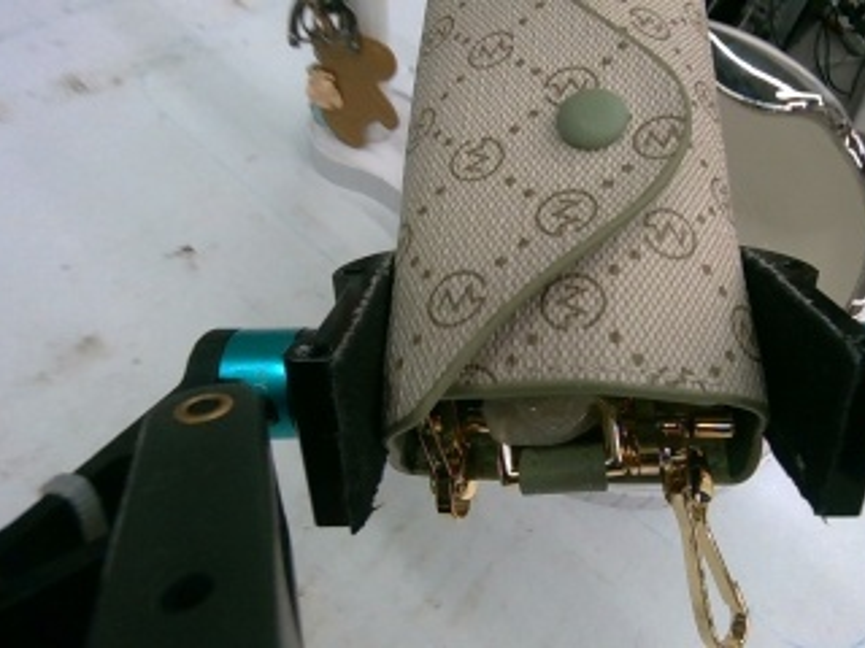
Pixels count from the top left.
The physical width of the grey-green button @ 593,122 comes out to 1.1 centimeters.
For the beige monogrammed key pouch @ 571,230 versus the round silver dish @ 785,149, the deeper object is the round silver dish.
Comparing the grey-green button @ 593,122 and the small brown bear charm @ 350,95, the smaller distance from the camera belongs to the grey-green button.
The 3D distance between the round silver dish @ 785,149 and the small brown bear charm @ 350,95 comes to 17.1 centimeters.
